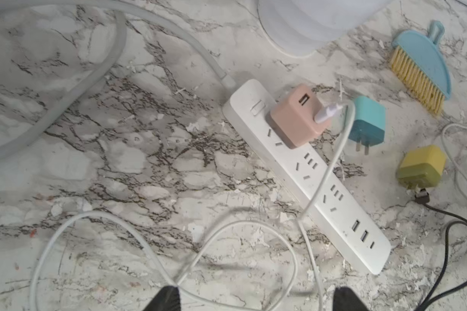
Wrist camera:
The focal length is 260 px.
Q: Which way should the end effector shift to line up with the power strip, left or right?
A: To center on the power strip, the arm must translate right.
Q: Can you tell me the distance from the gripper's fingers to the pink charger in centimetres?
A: The distance separating the pink charger from the fingertips is 14.0 centimetres.
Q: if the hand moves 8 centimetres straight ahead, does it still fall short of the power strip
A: yes
